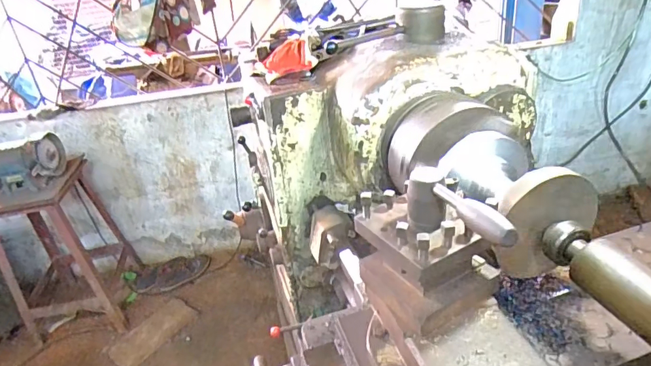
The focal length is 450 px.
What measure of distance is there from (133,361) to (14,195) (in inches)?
32.67

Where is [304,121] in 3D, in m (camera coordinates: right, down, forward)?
(-0.046, -0.137, 1.004)

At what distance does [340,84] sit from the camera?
0.958 m

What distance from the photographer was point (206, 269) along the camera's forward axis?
7.745 feet

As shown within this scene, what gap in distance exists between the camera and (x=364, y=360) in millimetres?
628

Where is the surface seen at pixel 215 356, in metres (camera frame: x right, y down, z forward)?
(-0.468, 0.738, 1.904)

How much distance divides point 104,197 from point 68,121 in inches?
16.23

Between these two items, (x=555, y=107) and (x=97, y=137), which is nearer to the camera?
(x=97, y=137)

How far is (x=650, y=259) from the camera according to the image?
0.749m

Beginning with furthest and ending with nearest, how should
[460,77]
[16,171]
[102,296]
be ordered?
[102,296]
[16,171]
[460,77]

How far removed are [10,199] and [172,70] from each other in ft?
3.560

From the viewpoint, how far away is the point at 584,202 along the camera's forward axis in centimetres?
63.3

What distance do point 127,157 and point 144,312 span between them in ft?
2.427

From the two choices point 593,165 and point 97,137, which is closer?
point 97,137

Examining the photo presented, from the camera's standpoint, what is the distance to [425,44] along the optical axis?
970 mm

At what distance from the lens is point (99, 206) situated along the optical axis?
2.194 m

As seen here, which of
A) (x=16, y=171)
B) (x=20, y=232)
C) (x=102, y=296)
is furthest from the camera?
(x=20, y=232)

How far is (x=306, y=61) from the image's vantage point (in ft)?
3.471

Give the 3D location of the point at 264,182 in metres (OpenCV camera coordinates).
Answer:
(-0.150, -0.002, 1.099)

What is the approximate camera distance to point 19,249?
7.285ft

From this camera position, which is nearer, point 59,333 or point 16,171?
point 16,171

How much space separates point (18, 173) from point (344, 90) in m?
1.412

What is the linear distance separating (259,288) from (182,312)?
37.7 cm
